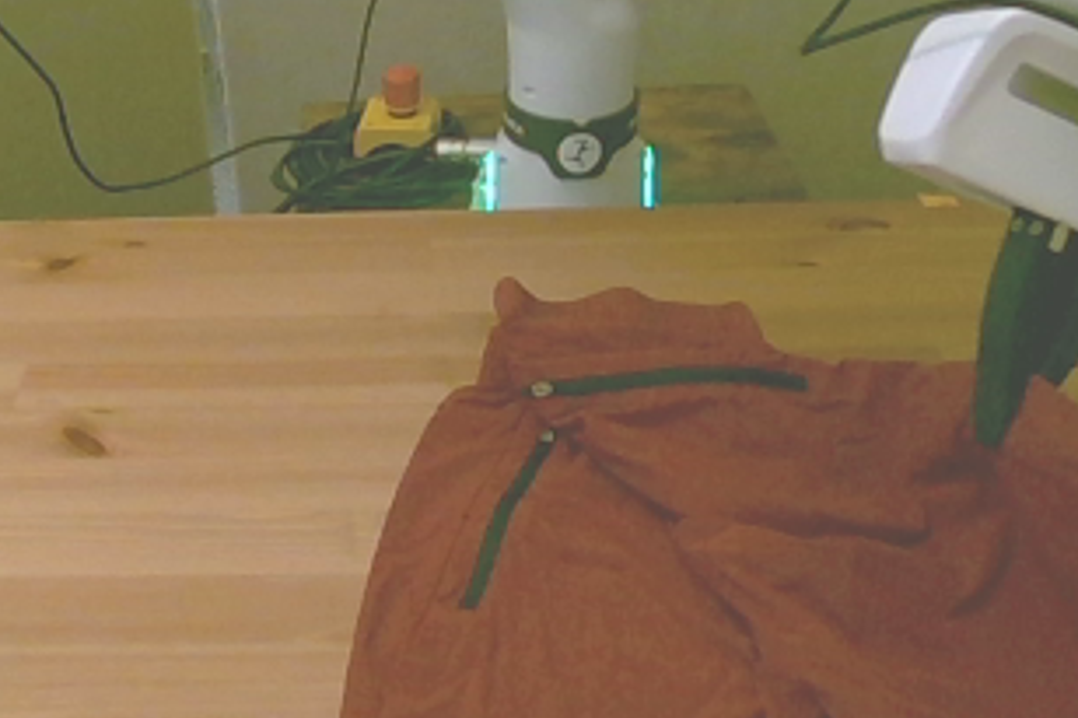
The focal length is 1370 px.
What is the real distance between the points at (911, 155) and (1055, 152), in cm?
6.0
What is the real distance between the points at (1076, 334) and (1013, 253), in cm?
4.4
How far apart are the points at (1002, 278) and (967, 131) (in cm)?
8.2
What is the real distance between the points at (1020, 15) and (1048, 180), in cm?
7.2
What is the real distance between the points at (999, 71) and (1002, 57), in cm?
0.6
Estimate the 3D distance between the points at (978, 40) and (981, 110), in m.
0.029
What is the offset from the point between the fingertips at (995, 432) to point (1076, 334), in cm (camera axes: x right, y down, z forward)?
3.0, -4.4, -1.1
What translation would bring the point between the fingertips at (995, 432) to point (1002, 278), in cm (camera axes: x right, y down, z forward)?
0.1, -6.8, -0.4
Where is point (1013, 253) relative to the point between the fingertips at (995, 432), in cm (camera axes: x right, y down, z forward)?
0.4, -7.9, -0.8
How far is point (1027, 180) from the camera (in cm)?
57.0
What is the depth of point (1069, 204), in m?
0.577
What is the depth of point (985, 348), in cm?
60.8
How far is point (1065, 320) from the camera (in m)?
0.594
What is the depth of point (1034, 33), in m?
0.555
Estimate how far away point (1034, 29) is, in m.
0.553
